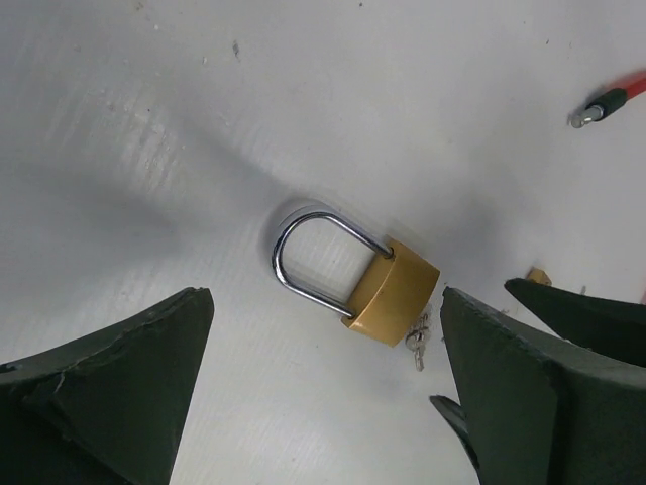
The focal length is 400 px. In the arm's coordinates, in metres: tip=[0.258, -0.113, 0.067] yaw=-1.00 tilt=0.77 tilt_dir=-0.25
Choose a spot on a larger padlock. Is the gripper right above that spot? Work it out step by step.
Larger padlock: pixel (387, 302)
Spot straight below the gripper: (262, 250)
Offset right in the image ≈ 0.066 m
Offset up in the image ≈ -0.041 m
Image right, in the arm's axes = (cos(yaw), sin(yaw)) = (cos(-1.00), sin(-1.00)) = (0.540, -0.841)
Image up, in the arm's axes = (-sin(yaw), cos(yaw)) = (0.841, 0.540)
Move = offset right * image right + offset up * image up = 0.066 * (0.540, -0.841) + (-0.041) * (0.841, 0.540) = (0.001, -0.078) m
Target = tip + move = (0.258, -0.113) + (0.001, -0.078) = (0.259, -0.191) m
Length of the move = sqrt(0.001^2 + (-0.078)^2) = 0.078 m
Lined up (within 0.02 m)? 0.078 >= 0.02, so no
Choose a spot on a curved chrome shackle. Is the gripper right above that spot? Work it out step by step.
Curved chrome shackle: pixel (319, 211)
Spot straight below the gripper: (262, 250)
Offset right in the image ≈ 0.032 m
Offset up in the image ≈ 0.015 m
Image right, in the arm's axes = (cos(yaw), sin(yaw)) = (cos(-1.00), sin(-1.00)) = (0.540, -0.841)
Image up, in the arm's axes = (-sin(yaw), cos(yaw)) = (0.841, 0.540)
Move = offset right * image right + offset up * image up = 0.032 * (0.540, -0.841) + 0.015 * (0.841, 0.540) = (0.030, -0.019) m
Target = tip + move = (0.258, -0.113) + (0.030, -0.019) = (0.288, -0.132) m
Length of the move = sqrt(0.030^2 + (-0.019)^2) = 0.036 m
Lined up (within 0.02 m)? 0.036 >= 0.02, so no
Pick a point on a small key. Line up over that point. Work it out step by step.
Small key: pixel (416, 341)
Spot straight below the gripper: (262, 250)
Offset right in the image ≈ 0.114 m
Offset up in the image ≈ -0.096 m
Image right, in the arm's axes = (cos(yaw), sin(yaw)) = (cos(-1.00), sin(-1.00)) = (0.540, -0.841)
Image up, in the arm's axes = (-sin(yaw), cos(yaw)) = (0.841, 0.540)
Move = offset right * image right + offset up * image up = 0.114 * (0.540, -0.841) + (-0.096) * (0.841, 0.540) = (-0.019, -0.148) m
Target = tip + move = (0.258, -0.113) + (-0.019, -0.148) = (0.239, -0.261) m
Length of the move = sqrt((-0.019)^2 + (-0.148)^2) = 0.149 m
Lined up before the move (within 0.02 m)? 0.149 >= 0.02, so no
